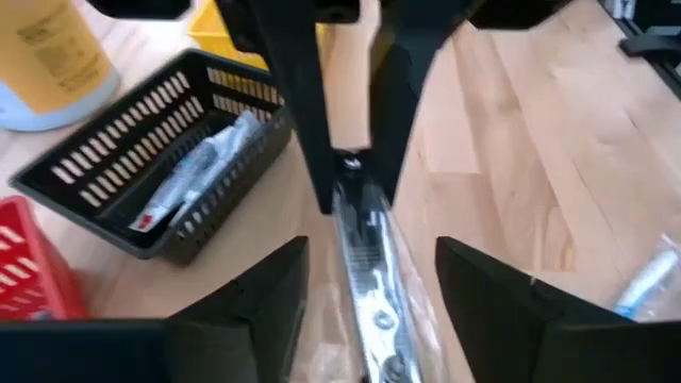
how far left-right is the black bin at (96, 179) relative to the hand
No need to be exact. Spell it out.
eighteen centimetres to the left

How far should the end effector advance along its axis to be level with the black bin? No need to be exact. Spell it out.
twelve centimetres

